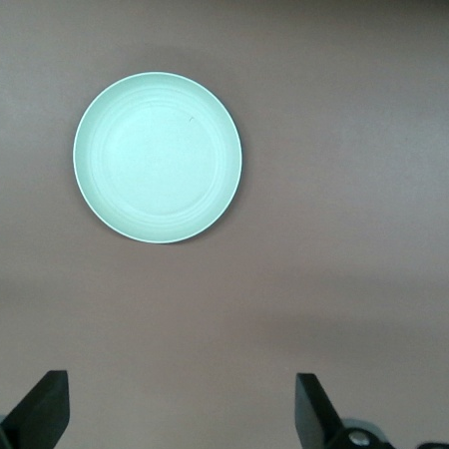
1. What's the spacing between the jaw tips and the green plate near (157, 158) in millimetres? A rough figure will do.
421 millimetres from the fingertips.
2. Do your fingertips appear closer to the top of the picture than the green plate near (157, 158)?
No.
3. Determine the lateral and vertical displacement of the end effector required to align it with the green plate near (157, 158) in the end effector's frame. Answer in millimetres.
The gripper should go 61 millimetres left and 131 millimetres up.
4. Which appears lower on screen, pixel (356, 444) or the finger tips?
In the photo, pixel (356, 444) appears lower than the finger tips.
